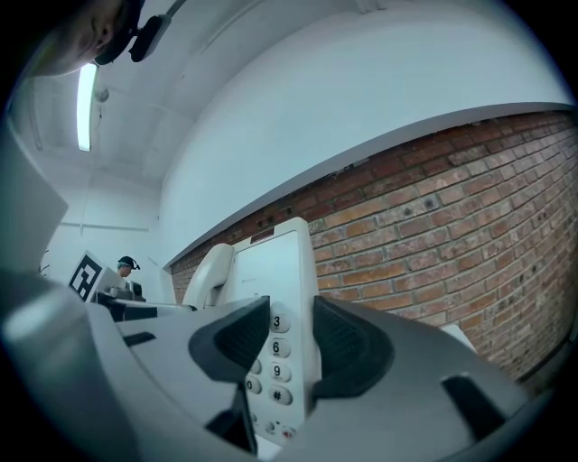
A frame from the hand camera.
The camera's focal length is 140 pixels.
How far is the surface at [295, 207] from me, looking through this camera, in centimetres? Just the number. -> 63.0
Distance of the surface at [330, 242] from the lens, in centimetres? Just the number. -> 53.5
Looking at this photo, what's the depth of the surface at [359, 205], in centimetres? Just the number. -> 48.2
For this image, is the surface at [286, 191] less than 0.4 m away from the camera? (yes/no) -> no
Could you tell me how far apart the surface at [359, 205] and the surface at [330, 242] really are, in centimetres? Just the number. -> 18.3
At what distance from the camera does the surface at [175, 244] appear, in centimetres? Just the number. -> 124.8
